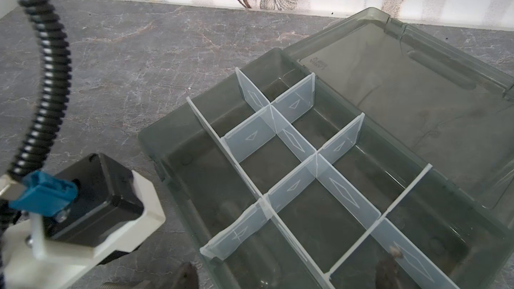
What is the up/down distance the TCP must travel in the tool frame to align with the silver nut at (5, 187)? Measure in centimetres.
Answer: Up by 3.6 cm.
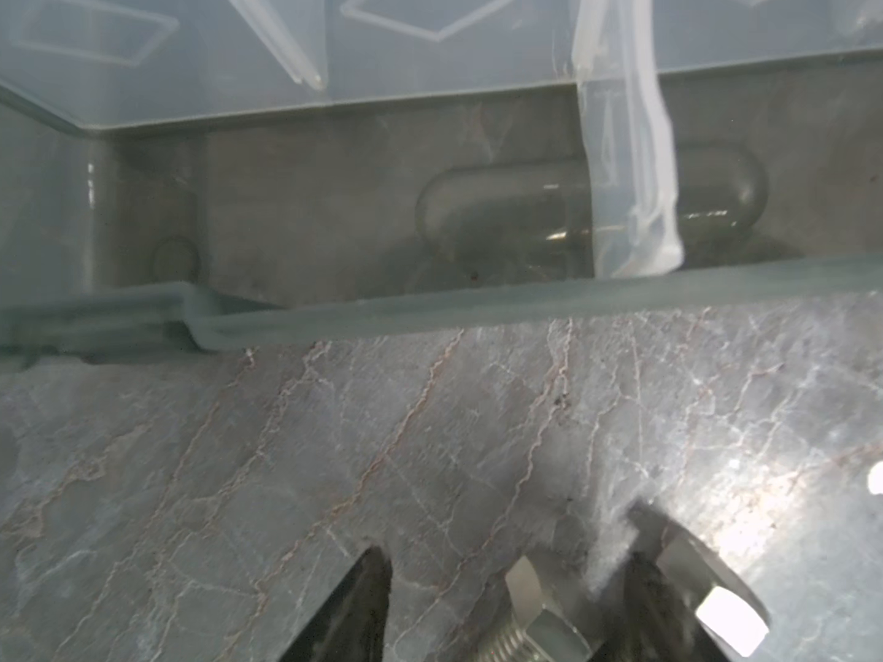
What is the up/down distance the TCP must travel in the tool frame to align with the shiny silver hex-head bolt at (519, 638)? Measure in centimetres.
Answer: Down by 1.1 cm.
